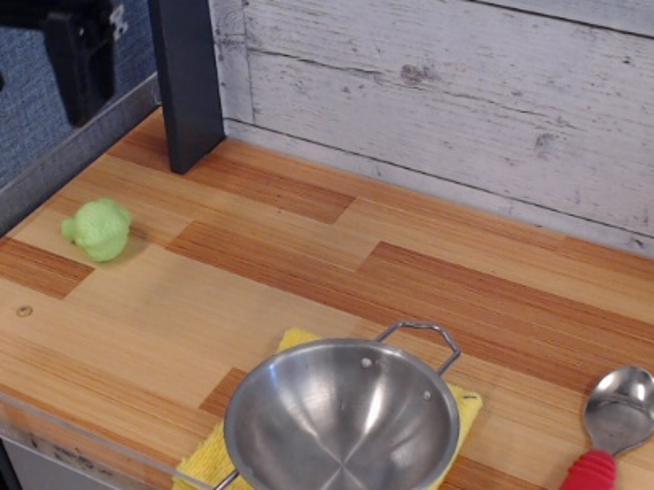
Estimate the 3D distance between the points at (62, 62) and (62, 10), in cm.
2.0
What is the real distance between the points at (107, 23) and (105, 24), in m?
0.001
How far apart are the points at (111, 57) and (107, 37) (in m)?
0.024
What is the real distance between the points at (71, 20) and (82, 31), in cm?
0.8
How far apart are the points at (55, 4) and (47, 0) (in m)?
0.005
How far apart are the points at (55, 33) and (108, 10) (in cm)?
2.2
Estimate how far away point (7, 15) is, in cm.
38.7
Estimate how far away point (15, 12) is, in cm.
38.5
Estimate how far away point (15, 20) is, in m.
0.387
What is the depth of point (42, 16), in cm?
38.1
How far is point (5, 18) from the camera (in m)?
0.389
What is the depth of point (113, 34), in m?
0.377
